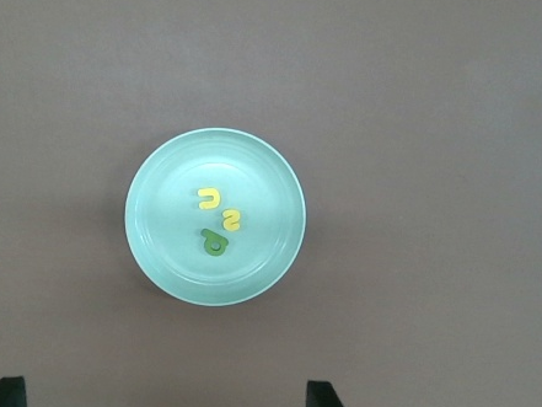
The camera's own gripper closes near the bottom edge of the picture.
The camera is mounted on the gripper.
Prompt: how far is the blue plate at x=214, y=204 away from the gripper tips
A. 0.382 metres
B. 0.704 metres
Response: A

